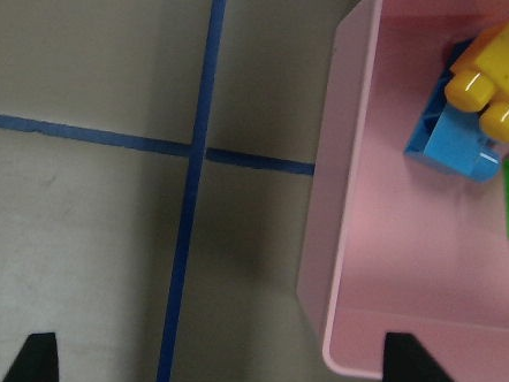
Question: Is the pink box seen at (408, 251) inside 200 mm of the manipulator's finger tips? True or false?
Answer: false

